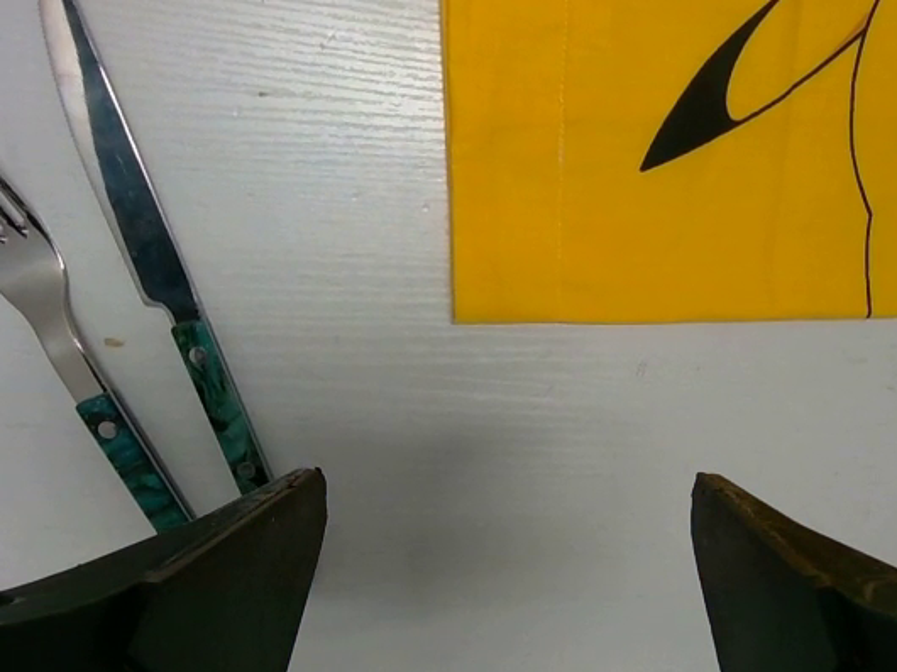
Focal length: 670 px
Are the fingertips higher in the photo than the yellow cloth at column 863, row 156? No.
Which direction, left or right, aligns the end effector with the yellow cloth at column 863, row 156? For the yellow cloth at column 863, row 156, it's right.
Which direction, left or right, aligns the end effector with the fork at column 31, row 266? For the fork at column 31, row 266, it's left.
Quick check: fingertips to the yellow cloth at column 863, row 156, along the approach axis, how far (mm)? Approx. 171 millimeters.
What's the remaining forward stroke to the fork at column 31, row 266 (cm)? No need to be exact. Looks like 10 centimeters.
